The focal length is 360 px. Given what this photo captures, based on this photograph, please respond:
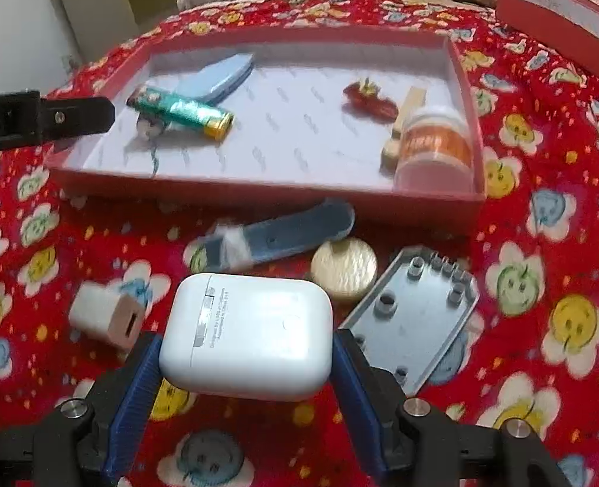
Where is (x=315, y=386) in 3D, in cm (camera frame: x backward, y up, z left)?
(-10.2, -4.2, -0.5)

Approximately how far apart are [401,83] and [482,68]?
0.106 meters

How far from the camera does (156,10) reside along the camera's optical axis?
4.416 feet

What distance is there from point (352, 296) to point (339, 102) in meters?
0.151

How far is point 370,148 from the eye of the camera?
21.7 cm

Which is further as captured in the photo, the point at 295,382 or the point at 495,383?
the point at 495,383

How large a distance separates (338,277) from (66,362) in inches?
5.98

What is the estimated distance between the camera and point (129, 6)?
1080mm

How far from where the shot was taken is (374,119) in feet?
0.759

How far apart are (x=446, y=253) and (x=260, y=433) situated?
4.85 inches

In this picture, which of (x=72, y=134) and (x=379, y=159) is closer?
(x=72, y=134)

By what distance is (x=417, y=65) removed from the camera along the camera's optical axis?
0.857 ft

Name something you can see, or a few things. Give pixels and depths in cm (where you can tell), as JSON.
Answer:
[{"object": "orange-labelled jar", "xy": [434, 146], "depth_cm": 16.0}, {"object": "green tube", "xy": [183, 110], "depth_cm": 23.1}, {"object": "white earbud case", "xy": [248, 335], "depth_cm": 10.5}, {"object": "flowered red bedspread", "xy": [573, 261]}, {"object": "white charger", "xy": [106, 320], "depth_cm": 14.7}]

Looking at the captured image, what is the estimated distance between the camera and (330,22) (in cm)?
37.2

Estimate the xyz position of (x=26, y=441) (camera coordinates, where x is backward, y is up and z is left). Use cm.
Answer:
(-5.6, -4.6, 6.0)

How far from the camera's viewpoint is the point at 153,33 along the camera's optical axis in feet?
1.561

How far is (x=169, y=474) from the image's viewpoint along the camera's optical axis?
0.415ft

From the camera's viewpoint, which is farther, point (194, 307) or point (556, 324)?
point (556, 324)
